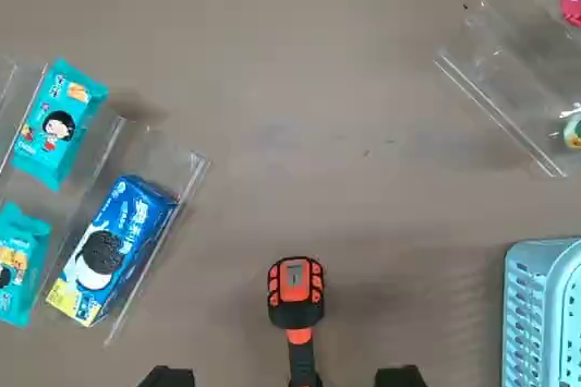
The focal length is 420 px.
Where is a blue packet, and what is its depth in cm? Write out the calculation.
Location: (69, 98)
Endpoints: (31, 174), (82, 73)
Size in pixels = √((82 − 31)² + (174 − 73)²) = 113 px
Physical size ≈ 11.9 cm
Distance from the camera = focal length × physical size ÷ size in pixels = 420 × 11.9 ÷ 113 = 44.2 cm
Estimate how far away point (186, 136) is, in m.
0.544
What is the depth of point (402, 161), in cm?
55.3
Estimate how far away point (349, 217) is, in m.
0.564
